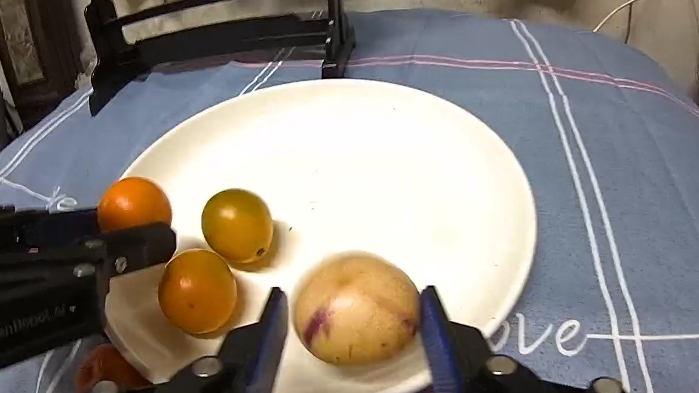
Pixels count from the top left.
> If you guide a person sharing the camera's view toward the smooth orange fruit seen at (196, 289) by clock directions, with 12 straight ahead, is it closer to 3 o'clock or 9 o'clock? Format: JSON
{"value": "9 o'clock"}
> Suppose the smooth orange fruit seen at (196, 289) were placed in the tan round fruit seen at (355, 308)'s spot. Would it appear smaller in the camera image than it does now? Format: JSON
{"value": "no"}
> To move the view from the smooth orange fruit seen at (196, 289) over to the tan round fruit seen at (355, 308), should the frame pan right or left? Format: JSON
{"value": "right"}
